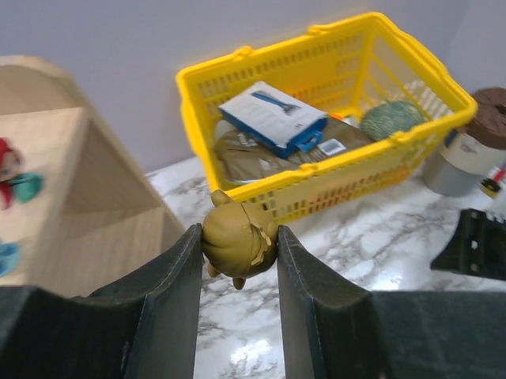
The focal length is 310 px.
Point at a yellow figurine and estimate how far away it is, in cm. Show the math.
Position in the image: (239, 232)
Edges: (225, 275), (252, 203)
Span in pixels = sqrt((252 - 225)^2 + (275 - 203)^2) = 77 px
Real span: about 3.4 cm
Depth = focal length * real span / span in pixels = 310 * 3.4 / 77 = 13.7 cm
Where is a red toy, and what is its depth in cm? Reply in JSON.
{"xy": [9, 155], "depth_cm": 22.4}
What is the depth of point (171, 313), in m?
0.084
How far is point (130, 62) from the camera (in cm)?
56.5
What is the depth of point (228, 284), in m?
0.629
